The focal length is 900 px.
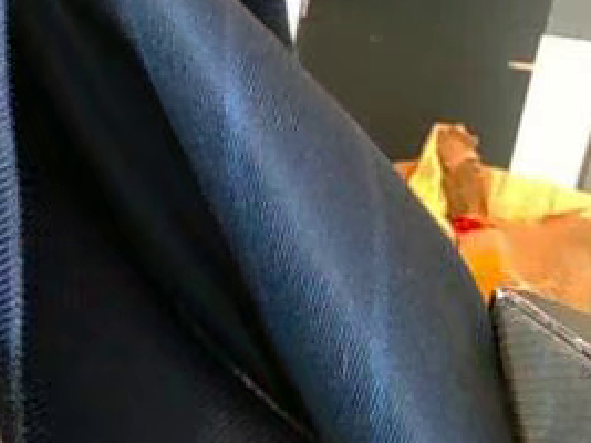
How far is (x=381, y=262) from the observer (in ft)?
0.33

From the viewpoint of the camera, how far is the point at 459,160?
773 mm

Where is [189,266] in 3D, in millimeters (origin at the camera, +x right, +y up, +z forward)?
(-14, -6, 111)

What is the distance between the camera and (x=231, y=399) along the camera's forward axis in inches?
4.54

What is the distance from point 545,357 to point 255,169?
0.116 ft

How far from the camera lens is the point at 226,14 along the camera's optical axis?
103 mm

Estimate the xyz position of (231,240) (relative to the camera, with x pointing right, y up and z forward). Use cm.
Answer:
(-0.8, -0.2, 10.3)

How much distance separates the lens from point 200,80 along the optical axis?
99mm

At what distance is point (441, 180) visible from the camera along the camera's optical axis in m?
0.75

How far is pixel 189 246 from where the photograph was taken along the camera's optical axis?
0.11 meters

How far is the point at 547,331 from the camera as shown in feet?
0.32

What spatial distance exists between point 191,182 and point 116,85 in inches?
0.59

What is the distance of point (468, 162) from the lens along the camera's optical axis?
0.78 metres

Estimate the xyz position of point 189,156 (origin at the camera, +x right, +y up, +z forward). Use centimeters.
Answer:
(-1.3, 0.8, 10.4)
